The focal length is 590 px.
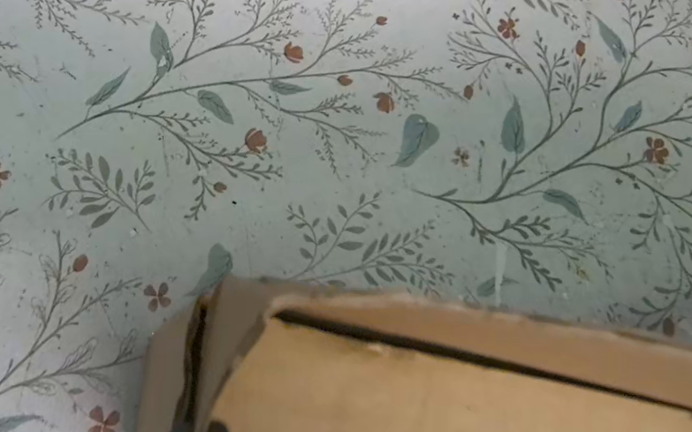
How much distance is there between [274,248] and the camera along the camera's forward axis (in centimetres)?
29.8

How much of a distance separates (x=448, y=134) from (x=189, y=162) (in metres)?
0.145

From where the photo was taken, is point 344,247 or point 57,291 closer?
point 57,291

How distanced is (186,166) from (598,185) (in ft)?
0.765

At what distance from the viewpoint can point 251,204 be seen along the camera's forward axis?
0.297 meters

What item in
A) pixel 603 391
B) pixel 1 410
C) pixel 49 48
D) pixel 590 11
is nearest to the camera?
pixel 603 391

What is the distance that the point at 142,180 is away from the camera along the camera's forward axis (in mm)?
276

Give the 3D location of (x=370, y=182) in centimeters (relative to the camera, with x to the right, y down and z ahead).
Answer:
(1.0, -1.8, 32.6)

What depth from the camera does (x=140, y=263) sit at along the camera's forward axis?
0.270 m

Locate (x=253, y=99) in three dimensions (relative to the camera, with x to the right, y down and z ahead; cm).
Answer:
(-4.9, -5.7, 30.7)

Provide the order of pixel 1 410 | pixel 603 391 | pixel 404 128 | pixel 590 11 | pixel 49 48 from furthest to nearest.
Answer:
pixel 590 11, pixel 404 128, pixel 49 48, pixel 1 410, pixel 603 391

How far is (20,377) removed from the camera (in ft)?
0.795

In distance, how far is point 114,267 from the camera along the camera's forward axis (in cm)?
26.5

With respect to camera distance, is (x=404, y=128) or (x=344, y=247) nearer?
(x=344, y=247)

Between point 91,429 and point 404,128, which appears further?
point 404,128

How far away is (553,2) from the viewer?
15.62 inches

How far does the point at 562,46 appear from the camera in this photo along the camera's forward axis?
1.287ft

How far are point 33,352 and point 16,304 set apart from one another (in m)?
0.021

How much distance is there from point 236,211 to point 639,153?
0.242 m

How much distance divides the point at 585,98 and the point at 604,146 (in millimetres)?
28

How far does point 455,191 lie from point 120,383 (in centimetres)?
19.5

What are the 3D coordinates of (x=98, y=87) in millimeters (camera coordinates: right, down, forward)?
(-123, -59, 275)

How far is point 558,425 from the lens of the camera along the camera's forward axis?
143 millimetres
